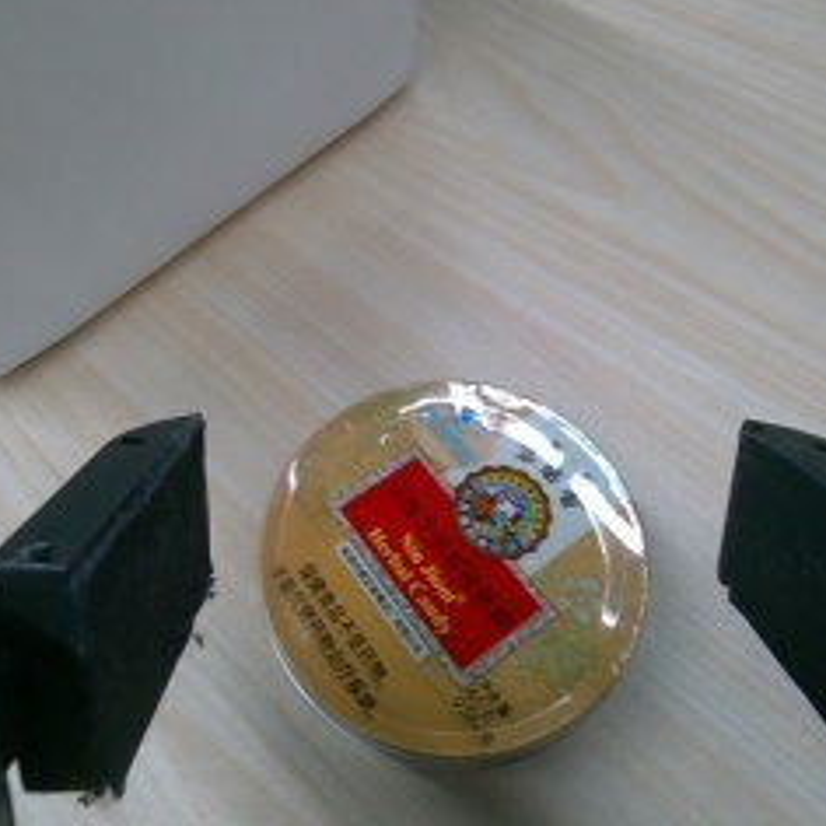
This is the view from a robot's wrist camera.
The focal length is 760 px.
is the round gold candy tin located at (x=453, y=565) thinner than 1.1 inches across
No.
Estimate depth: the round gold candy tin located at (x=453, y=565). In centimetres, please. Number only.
13.4
